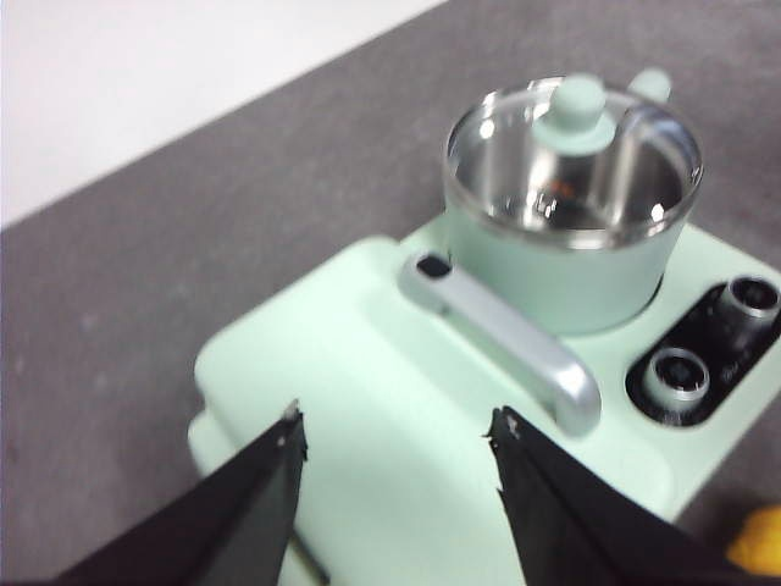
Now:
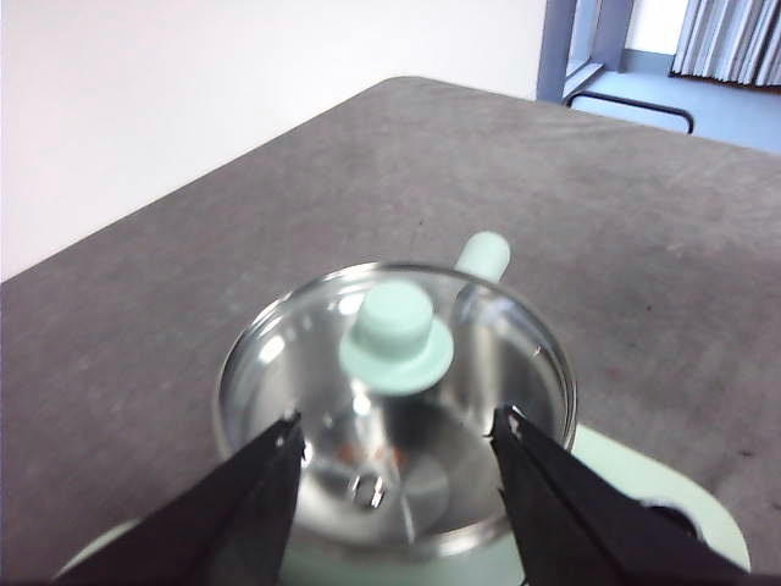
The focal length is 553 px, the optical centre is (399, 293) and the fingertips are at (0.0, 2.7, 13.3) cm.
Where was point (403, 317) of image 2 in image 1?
[585, 99]
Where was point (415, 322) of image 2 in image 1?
[592, 104]
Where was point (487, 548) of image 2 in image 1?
[610, 252]
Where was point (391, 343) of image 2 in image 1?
[573, 117]
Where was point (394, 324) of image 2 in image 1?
[578, 103]
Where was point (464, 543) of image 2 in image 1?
[595, 243]
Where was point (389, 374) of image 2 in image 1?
[567, 142]
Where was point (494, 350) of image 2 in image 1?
[634, 161]
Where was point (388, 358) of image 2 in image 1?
[569, 130]
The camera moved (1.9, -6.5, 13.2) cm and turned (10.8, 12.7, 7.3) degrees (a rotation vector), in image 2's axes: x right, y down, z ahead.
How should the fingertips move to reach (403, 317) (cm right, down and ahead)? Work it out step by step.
Same point in image 1: (585, 99)
Lens distortion: small
With the camera's turn undone = (585, 99) rotated by (-10.8, -12.7, -7.3) degrees = (433, 203)
Disparity in y = 203 - 317 = -114 px
Pixels from centre = 203 - 293 = -90 px
Depth = (focal length * move down - pixels from centre * move ahead) / disparity = (553 * (-6.5) - (-90) * 13.2) / (-114) = (-3594.5 - (-1188)) / (-114) = -2406.5 / (-114) = 21.1 cm
Right of the camera = (x - centre x) * depth / focal length = (403 - 399) * 21.1 / 553 = 0.2 cm
Down from the camera = (y - centre y) * depth / focal length = (317 - 293) * 21.1 / 553 = 0.9 cm
From the fingertips = (right, down, depth) - fingertips = (0.2, 0.9, 21.1) - (0.0, 2.7, 13.3) = (0.2, -1.8, 7.8) cm
Would closing now pinch that exact spot? no
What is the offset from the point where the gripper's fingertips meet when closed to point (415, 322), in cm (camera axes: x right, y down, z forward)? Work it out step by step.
Same point in image 1: (592, 104)
Lens distortion: small
With the camera's turn undone = (592, 104) rotated by (-10.8, -12.7, -7.3) degrees = (440, 207)
Disparity in y = 207 - 322 = -115 px
Pixels from centre = 207 - 293 = -86 px
Depth = (focal length * move down - pixels from centre * move ahead) / disparity = (553 * (-6.5) - (-86) * 13.2) / (-115) = (-3594.5 - (-1135.2)) / (-115) = -2459.3 / (-115) = 21.4 cm
Right of the camera = (x - centre x) * depth / focal length = (415 - 399) * 21.4 / 553 = 0.6 cm
Down from the camera = (y - centre y) * depth / focal length = (322 - 293) * 21.4 / 553 = 1.1 cm
From the fingertips = (right, down, depth) - fingertips = (0.6, 1.1, 21.4) - (0.0, 2.7, 13.3) = (0.6, -1.6, 8.1) cm
Would closing now pinch that exact spot? no
